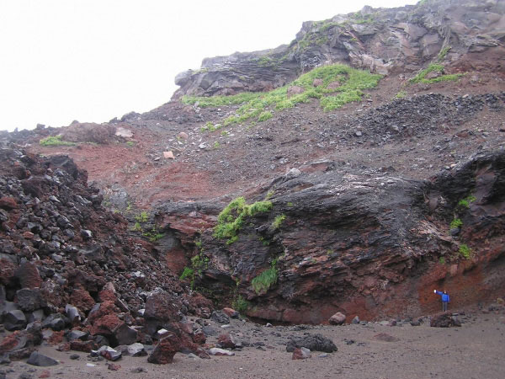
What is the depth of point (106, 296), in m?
7.840
